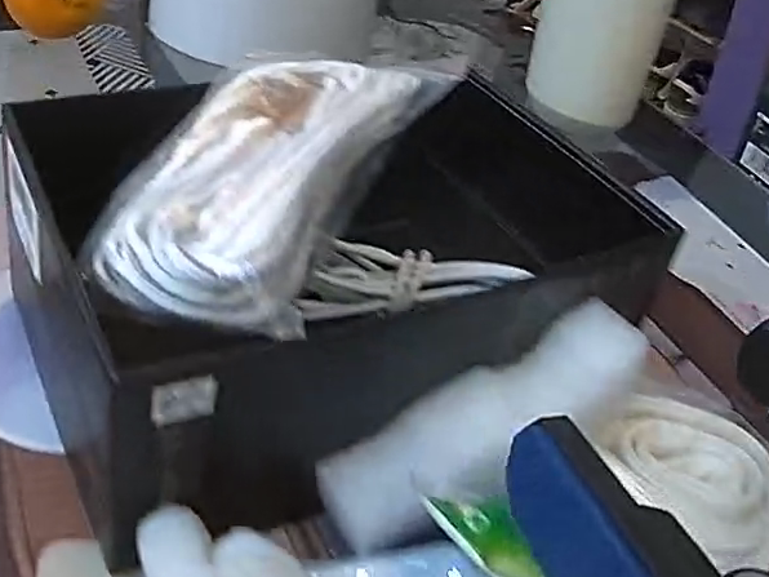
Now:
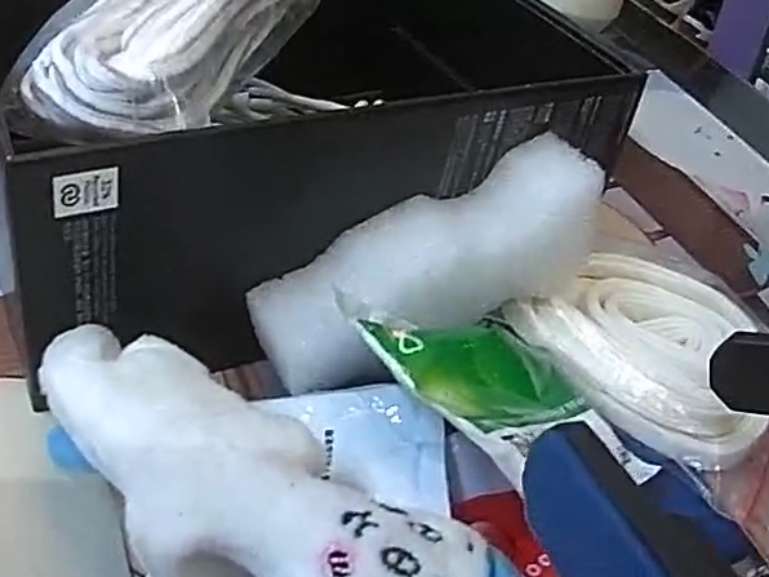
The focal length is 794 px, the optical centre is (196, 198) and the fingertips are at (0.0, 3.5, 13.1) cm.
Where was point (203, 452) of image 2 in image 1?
out of view
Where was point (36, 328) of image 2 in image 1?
[122, 510]
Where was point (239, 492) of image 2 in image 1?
out of view
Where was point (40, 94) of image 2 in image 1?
[116, 276]
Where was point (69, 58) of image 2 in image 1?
[144, 238]
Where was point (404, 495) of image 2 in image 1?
out of view
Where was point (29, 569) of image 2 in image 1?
out of view
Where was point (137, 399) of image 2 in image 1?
out of view
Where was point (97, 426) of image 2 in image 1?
out of view
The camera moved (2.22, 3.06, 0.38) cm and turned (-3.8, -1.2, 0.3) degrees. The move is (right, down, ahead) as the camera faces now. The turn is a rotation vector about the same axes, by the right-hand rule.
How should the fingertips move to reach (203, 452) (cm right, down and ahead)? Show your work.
Match in image 1: out of view, so can't triangulate
Depth ≈ 12.4 cm
Right of the camera = (x - centre x) · depth / focal length = (203 - 196) · 12.4 / 794 = 0.1 cm
Down from the camera = (y - centre y) · depth / focal length = (452 - 198) · 12.4 / 794 = 4.0 cm
From the fingertips = (right, down, depth) - fingertips = (0.1, 4.0, 12.4) - (0.0, 3.5, 13.1) = (0.1, 0.5, -0.7) cm
Between the fingers? yes
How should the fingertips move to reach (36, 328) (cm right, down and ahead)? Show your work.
Match in image 1: (122, 510)
Lens distortion: too large to triangulate
Depth ≈ 16.8 cm
Right of the camera = (x - centre x) · depth / focal length = (36 - 196) · 16.8 / 794 = -3.4 cm
Down from the camera = (y - centre y) · depth / focal length = (328 - 198) · 16.8 / 794 = 2.8 cm
From the fingertips = (right, down, depth) - fingertips = (-3.4, 2.8, 16.8) - (0.0, 3.5, 13.1) = (-3.4, -0.7, 3.7) cm
Between the fingers? no
